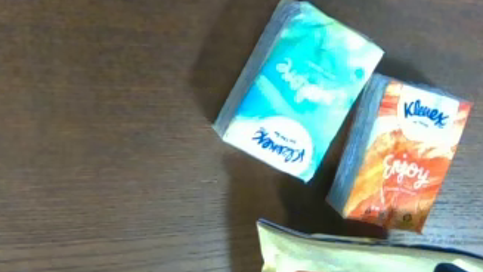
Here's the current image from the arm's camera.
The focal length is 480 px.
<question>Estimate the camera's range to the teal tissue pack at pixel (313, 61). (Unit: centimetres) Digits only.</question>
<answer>22.2</answer>
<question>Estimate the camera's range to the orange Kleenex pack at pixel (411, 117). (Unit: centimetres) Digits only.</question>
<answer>23.6</answer>
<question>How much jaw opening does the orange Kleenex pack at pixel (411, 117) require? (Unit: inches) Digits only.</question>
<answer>2.1</answer>
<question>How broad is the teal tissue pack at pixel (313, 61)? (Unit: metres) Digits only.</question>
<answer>0.054</answer>
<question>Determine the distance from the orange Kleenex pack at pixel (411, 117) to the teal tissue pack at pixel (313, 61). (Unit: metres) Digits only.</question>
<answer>0.059</answer>
